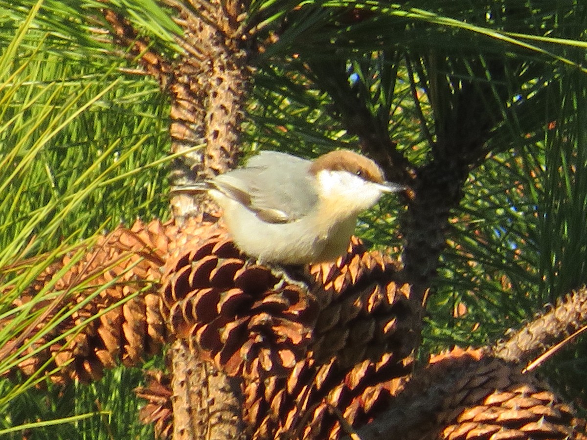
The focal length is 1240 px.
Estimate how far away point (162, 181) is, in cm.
55.2
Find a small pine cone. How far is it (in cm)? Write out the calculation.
Pixel: (236, 308)
Edge pixels: (169, 259), (302, 358)
Apparent size = sqrt((302 - 169)^2 + (358 - 259)^2) = 166 px
Physical size: about 6.0 cm
Depth = focal length * physical size / apparent size = 1240 * 6.0 / 166 = 44.8 cm
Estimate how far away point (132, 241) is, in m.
0.460
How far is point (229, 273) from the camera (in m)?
0.453
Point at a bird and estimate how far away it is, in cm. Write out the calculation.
Pixel: (297, 204)
Edge pixels: (179, 190), (404, 188)
Apparent size = sqrt((404 - 179)^2 + (190 - 188)^2) = 225 px
Physical size: about 10.4 cm
Depth = focal length * physical size / apparent size = 1240 * 10.4 / 225 = 57.3 cm
